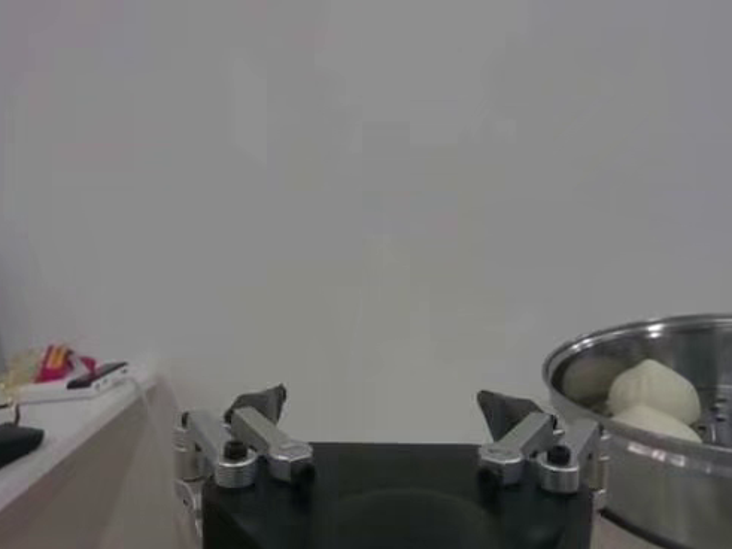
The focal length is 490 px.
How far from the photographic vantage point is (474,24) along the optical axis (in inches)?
24.54

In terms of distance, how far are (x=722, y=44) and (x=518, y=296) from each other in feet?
1.315

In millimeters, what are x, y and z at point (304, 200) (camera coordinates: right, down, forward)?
(-84, -100, 669)

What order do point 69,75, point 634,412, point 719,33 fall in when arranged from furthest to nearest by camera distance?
point 69,75
point 719,33
point 634,412

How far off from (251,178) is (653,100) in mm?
534

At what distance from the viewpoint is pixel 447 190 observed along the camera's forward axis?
2.155 feet

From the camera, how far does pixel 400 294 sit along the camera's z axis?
26.76 inches

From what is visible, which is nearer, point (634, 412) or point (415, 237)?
point (634, 412)

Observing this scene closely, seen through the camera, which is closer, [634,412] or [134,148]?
[634,412]

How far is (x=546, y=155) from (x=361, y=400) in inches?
16.48

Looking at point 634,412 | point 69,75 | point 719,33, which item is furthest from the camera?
point 69,75

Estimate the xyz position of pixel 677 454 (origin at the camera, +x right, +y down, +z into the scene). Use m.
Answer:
(0.177, 0.102, 0.277)

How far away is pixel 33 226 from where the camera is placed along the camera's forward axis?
691 mm

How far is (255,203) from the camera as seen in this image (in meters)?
0.673

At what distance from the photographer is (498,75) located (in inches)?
24.86

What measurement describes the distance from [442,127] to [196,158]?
33.5cm

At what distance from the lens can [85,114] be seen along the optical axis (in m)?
0.668

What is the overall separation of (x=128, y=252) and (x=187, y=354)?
6.51 inches

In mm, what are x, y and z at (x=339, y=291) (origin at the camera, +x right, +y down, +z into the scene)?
(-38, 24, 683)

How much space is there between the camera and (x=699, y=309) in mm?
654

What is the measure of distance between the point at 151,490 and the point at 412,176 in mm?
602

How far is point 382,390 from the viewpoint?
0.699 meters
